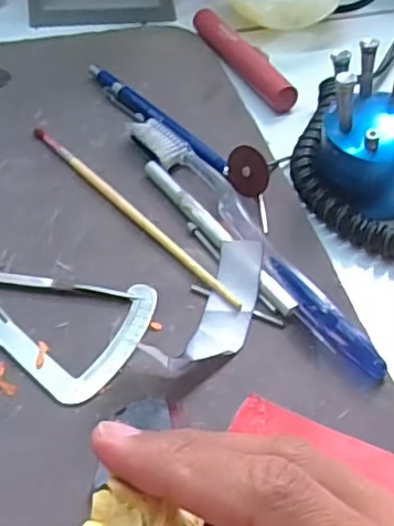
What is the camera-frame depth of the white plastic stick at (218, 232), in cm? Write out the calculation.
Edge pixels: (145, 164), (291, 313)
Physical size across the line of sight ≈ 9.7 cm
Size in the image = √((291 - 145)² + (313 - 164)²) = 209 px
Focal length ≈ 650 px
Depth = focal length × physical size / size in the image = 650 × 9.7 / 209 = 30.2 cm
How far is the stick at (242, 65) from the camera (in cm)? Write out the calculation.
Edge pixels: (197, 11), (292, 106)
Physical size across the line of sight ≈ 8.3 cm
Size in the image = √((292 - 197)² + (106 - 11)²) = 134 px
Depth = focal length × physical size / size in the image = 650 × 8.3 / 134 = 40.3 cm
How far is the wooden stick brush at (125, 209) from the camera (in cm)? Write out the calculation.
Edge pixels: (35, 129), (241, 308)
Physical size across the line of sight ≈ 13.1 cm
Size in the image = √((241 - 35)² + (308 - 129)²) = 273 px
Depth = focal length × physical size / size in the image = 650 × 13.1 / 273 = 31.2 cm
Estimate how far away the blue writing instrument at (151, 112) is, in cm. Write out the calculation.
Edge pixels: (89, 71), (225, 172)
Physical size across the line of sight ≈ 9.4 cm
Size in the image = √((225 - 89)² + (172 - 71)²) = 169 px
Depth = focal length × physical size / size in the image = 650 × 9.4 / 169 = 36.2 cm
